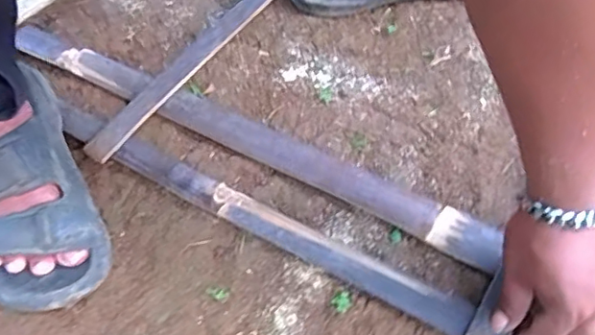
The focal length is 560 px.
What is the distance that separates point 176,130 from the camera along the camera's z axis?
0.619m

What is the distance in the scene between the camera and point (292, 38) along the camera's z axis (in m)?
0.690

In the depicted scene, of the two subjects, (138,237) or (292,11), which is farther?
(292,11)

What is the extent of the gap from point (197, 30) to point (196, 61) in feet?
0.265

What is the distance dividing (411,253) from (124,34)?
462 millimetres

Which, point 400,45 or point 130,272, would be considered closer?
point 130,272

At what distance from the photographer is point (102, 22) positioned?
29.53 inches

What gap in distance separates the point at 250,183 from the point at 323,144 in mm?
87

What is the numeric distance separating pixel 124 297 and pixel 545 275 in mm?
360

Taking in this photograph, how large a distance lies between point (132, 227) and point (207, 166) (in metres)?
0.097

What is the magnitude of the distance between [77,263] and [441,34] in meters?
0.481

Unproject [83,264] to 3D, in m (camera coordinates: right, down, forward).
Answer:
(-0.191, 0.088, 0.507)

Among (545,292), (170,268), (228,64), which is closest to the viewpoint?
(545,292)

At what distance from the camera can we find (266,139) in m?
0.578

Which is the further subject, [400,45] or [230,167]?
[400,45]

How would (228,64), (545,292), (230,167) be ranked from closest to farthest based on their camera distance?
(545,292)
(230,167)
(228,64)

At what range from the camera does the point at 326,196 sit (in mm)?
547

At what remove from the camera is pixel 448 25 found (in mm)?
696

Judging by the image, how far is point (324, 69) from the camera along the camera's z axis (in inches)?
25.64

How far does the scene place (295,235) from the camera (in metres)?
0.511

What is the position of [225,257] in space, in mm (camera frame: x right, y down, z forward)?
(-68, 86, 527)

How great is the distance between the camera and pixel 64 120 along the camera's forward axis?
0.609 m

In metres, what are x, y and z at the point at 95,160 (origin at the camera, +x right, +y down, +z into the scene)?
(-0.210, -0.006, 0.597)
